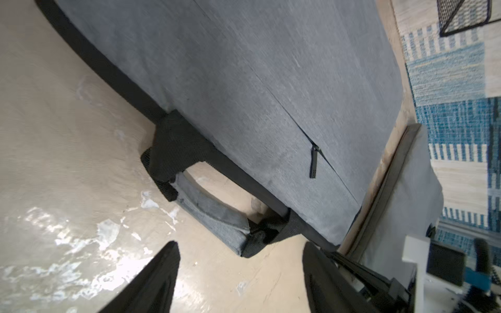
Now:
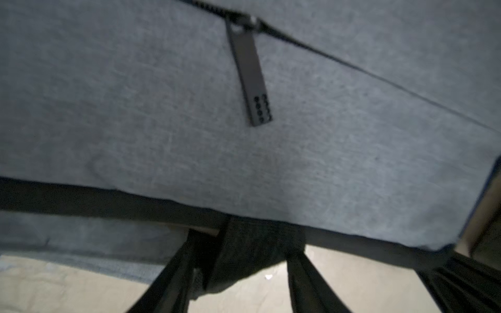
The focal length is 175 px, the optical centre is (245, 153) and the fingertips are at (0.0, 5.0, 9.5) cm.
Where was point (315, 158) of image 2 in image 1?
[319, 194]
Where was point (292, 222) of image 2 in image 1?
[304, 219]
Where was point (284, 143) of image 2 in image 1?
[314, 186]
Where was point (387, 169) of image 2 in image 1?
[332, 206]
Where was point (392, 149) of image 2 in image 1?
[335, 199]
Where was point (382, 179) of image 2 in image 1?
[330, 209]
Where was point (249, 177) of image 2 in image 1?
[304, 194]
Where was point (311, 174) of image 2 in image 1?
[317, 200]
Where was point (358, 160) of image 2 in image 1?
[327, 199]
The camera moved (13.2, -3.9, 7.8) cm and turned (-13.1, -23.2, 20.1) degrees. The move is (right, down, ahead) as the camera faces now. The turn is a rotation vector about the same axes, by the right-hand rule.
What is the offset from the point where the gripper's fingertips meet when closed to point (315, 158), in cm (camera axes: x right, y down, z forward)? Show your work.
Same point in image 1: (319, 194)
Lens distortion: small
With the camera's turn undone = (319, 194) rotated by (13.1, 23.2, -20.1) degrees = (430, 108)
Disparity in x = 430 - 315 = 115 px
Pixels from centre = 430 - 245 = 185 px
Depth = (focal length * move right - pixels from centre * move ahead) / disparity = (175 * 13.2 - 185 * 7.8) / 115 = (2310 - 1443) / 115 = 867 / 115 = 7.5 cm
Right of the camera = (x - centre x) * depth / focal length = (315 - 245) * 7.5 / 175 = 3.0 cm
Down from the camera = (y - centre y) * depth / focal length = (158 - 153) * 7.5 / 175 = 0.2 cm
From the fingertips = (right, down, depth) - fingertips = (3.0, 0.2, 7.5) - (0.0, 5.0, 9.5) = (3.0, -4.8, -2.0) cm
Between the fingers? no
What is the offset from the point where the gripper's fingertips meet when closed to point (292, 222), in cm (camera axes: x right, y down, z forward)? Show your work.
Same point in image 1: (304, 219)
Lens distortion: small
With the camera's turn undone = (304, 219) rotated by (13.1, 23.2, -20.1) degrees = (413, 145)
Disparity in x = 413 - 292 = 121 px
Pixels from centre = 413 - 245 = 168 px
Depth = (focal length * move right - pixels from centre * move ahead) / disparity = (175 * 13.2 - 168 * 7.8) / 121 = (2310 - 1310.4) / 121 = 999.6 / 121 = 8.3 cm
Right of the camera ≈ 2.2 cm
Down from the camera ≈ 3.1 cm
From the fingertips = (right, down, depth) - fingertips = (2.2, 3.1, 8.3) - (0.0, 5.0, 9.5) = (2.2, -1.9, -1.2) cm
Between the fingers? no
